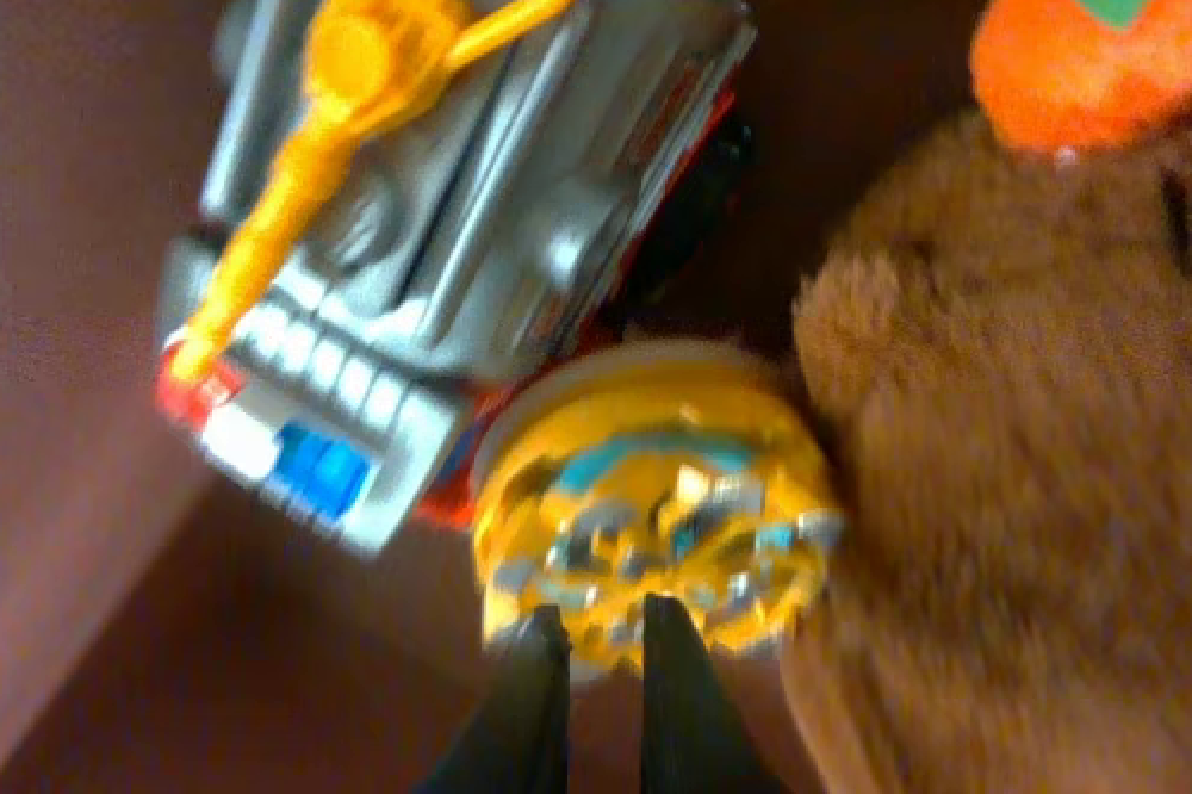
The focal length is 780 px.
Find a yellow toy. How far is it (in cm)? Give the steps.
Pixel: (649, 487)
Opposite edges: (475, 527), (827, 479)
Size in pixels = sqrt((827 - 475)^2 + (527 - 479)^2) = 355 px
Physical size: about 4.5 cm
Distance from the camera = focal length * physical size / size in pixels = 780 * 4.5 / 355 = 9.9 cm
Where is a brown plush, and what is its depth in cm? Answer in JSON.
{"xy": [1073, 315], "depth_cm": 7.2}
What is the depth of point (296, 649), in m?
0.18
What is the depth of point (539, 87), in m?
0.08
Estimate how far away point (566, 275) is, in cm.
8.7
